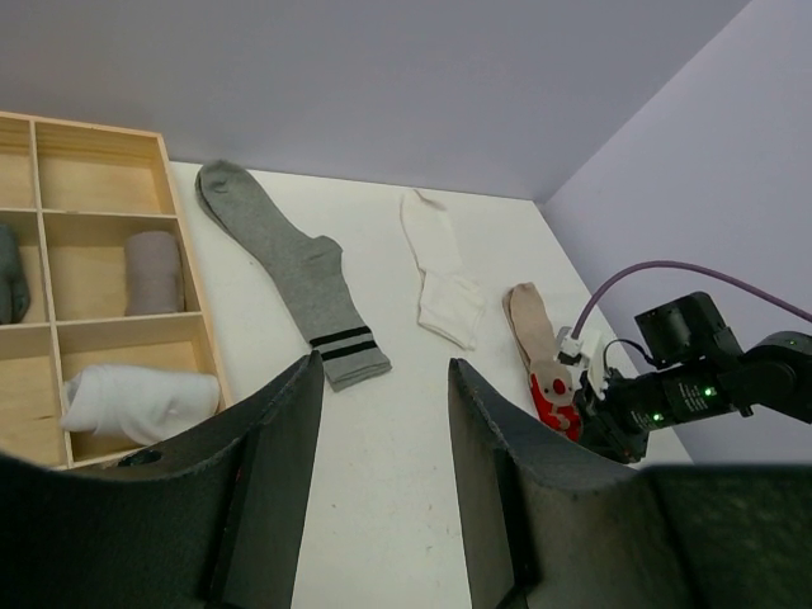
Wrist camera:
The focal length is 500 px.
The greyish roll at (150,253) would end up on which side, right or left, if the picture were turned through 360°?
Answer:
Left.
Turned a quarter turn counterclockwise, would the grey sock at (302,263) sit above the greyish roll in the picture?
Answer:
Yes.
